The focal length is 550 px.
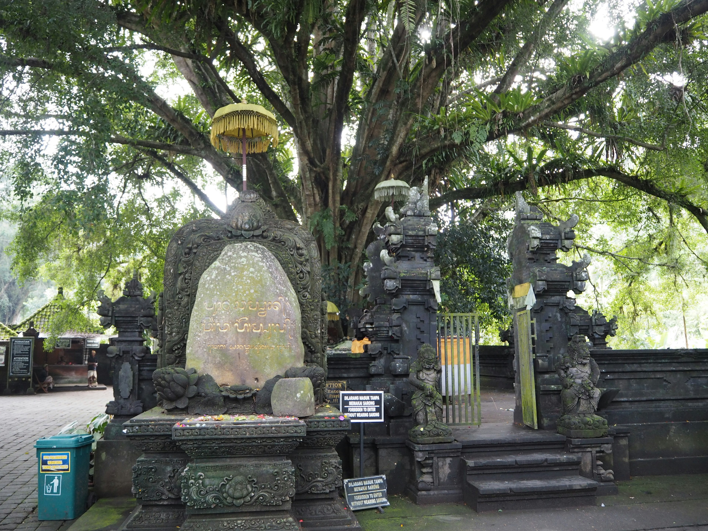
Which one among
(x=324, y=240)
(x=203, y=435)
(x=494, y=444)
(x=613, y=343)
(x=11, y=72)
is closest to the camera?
(x=203, y=435)

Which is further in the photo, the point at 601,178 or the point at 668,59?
the point at 601,178

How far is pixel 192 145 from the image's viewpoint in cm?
1230

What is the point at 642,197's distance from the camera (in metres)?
14.0

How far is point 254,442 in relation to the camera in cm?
461

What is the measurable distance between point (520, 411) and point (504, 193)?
21.2 feet

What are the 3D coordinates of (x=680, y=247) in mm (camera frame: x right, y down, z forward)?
(8717, -480, 14695)

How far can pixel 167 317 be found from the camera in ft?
19.0

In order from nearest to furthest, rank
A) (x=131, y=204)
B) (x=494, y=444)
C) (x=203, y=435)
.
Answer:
(x=203, y=435) → (x=494, y=444) → (x=131, y=204)

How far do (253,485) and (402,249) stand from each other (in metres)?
3.50

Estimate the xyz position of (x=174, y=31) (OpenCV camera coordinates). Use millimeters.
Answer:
(-3145, -4109, 9648)

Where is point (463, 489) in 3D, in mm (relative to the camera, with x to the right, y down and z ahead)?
(1215, 2492, 6117)

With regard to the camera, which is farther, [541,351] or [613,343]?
[613,343]

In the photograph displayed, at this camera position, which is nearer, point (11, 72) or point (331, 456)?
point (331, 456)

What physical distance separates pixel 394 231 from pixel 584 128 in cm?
656

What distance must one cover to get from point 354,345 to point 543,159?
22.8 ft

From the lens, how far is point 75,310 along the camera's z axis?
14.4 meters

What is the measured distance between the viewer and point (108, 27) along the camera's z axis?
8312mm

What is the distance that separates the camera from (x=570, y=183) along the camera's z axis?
45.2ft

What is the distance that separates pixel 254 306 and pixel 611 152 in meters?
9.26

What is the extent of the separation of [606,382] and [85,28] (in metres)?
8.89

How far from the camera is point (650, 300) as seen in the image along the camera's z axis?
1911cm

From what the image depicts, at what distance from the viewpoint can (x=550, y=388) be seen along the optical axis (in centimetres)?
713
